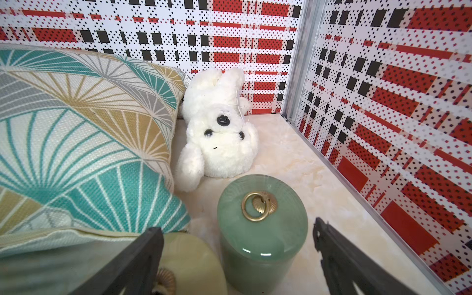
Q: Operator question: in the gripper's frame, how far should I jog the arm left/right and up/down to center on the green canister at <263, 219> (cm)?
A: 2.1 centimetres right and 2.5 centimetres down.
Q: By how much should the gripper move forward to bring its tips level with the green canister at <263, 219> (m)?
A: 0.035 metres.
